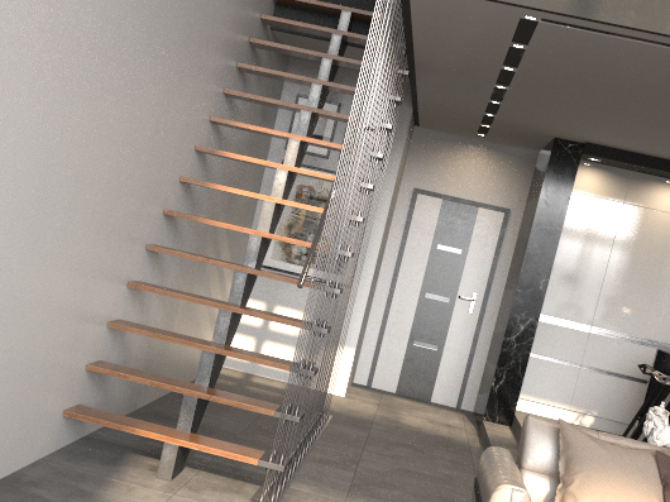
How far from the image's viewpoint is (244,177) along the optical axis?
924 centimetres

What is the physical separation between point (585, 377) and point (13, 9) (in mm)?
7221

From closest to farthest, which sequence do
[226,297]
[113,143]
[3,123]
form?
[3,123]
[113,143]
[226,297]

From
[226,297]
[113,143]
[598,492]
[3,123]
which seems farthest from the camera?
[226,297]

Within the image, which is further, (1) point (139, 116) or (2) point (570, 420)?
(2) point (570, 420)

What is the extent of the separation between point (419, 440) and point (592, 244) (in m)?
2.65

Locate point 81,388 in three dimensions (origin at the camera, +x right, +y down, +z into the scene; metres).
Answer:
(-1.36, 0.74, 5.82)

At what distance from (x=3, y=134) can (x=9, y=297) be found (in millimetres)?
746

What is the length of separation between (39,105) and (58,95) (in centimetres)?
20

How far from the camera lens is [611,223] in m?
10.0

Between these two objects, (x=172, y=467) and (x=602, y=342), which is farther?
(x=602, y=342)

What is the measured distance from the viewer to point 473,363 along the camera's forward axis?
36.7ft

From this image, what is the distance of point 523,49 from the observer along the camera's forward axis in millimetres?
6455

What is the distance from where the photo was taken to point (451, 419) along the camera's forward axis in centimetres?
1028

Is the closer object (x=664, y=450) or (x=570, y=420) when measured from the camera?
(x=664, y=450)

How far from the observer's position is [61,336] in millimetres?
5293

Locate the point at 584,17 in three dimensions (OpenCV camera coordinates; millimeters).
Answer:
(1163, -1083, 5388)

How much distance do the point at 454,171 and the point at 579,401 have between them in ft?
8.69

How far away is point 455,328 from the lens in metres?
11.2

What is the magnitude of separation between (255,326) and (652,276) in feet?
11.7

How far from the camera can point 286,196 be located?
24.1 feet

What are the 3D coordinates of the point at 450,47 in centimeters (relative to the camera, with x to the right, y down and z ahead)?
(69, -120, 682)

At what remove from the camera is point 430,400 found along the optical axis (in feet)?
36.7
